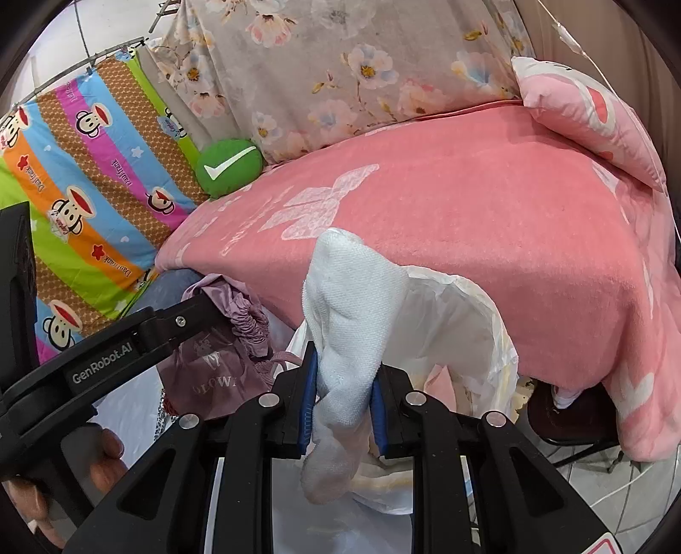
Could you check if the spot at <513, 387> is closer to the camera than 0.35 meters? Yes.
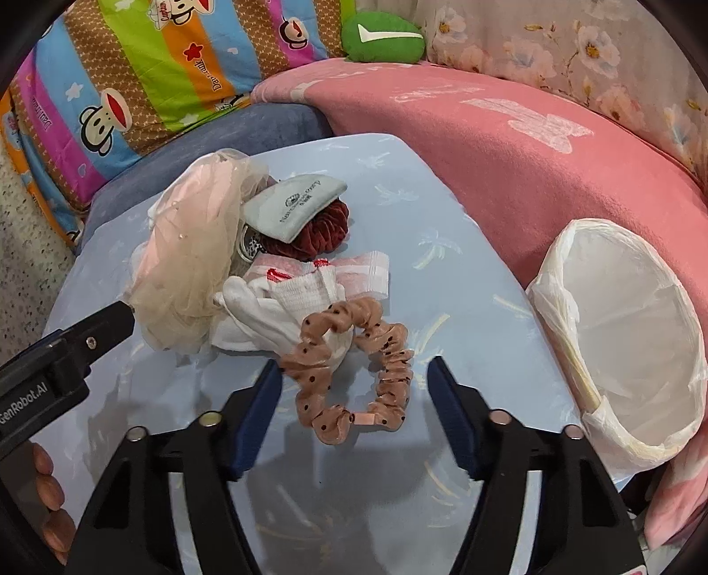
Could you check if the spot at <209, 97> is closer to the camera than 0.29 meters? No.
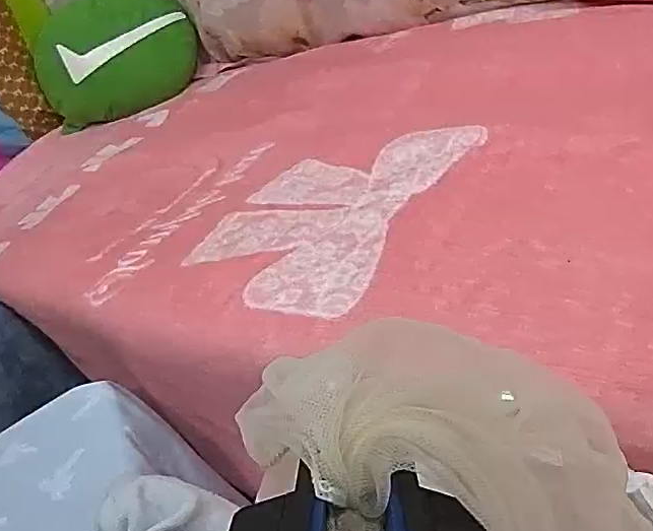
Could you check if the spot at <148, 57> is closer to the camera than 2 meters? Yes.
